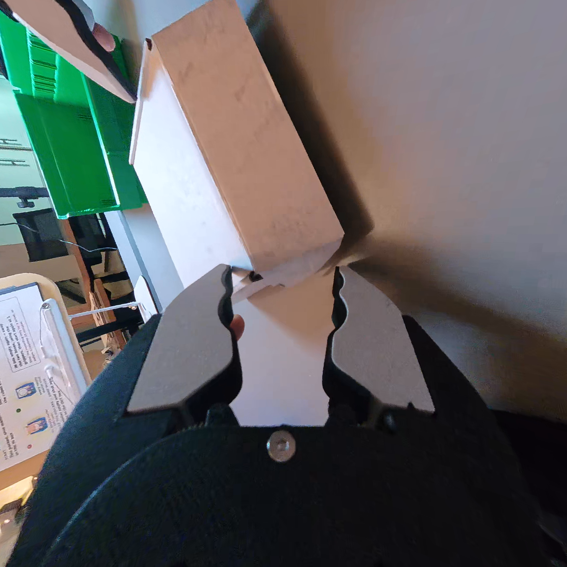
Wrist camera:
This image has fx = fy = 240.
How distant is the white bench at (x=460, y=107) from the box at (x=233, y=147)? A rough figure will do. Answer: 10 centimeters
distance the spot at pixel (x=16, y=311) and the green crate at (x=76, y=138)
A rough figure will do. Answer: 34 centimeters
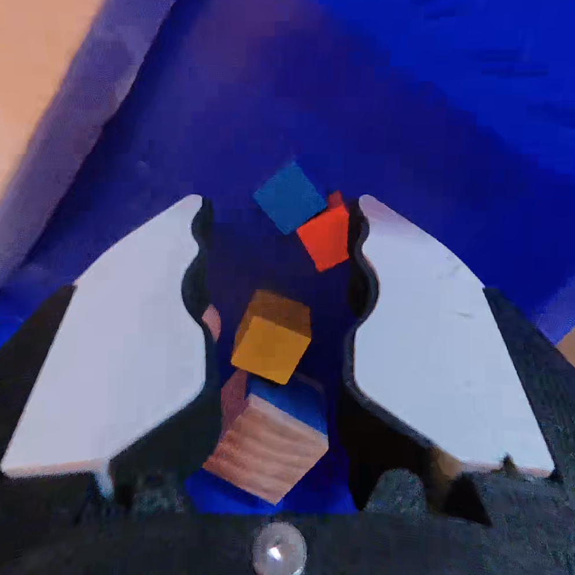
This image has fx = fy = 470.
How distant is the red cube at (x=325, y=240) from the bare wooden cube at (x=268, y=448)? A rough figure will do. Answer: 9 centimeters
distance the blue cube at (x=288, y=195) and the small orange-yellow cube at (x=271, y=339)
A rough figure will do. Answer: 6 centimeters
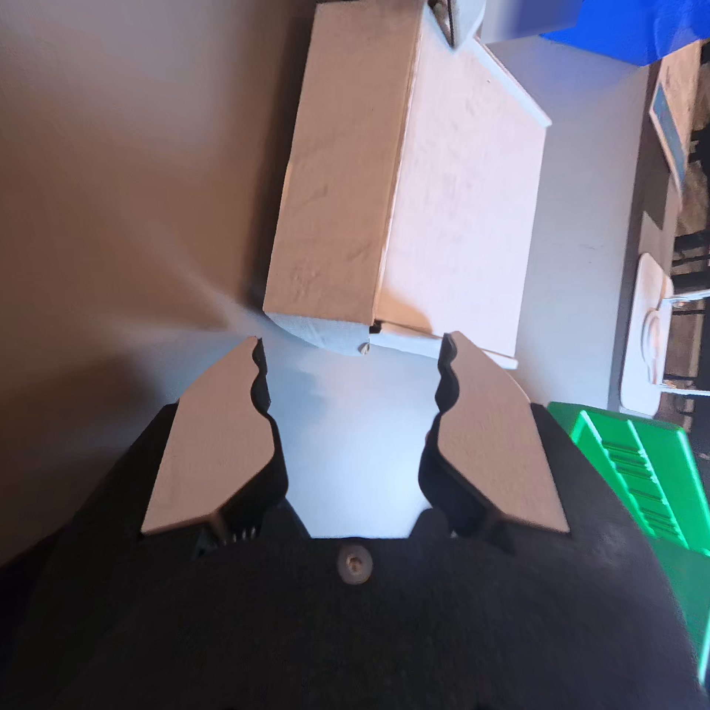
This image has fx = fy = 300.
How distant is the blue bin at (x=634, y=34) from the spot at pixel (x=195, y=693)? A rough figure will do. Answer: 54 centimeters
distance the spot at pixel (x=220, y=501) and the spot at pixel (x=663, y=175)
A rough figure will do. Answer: 71 centimeters
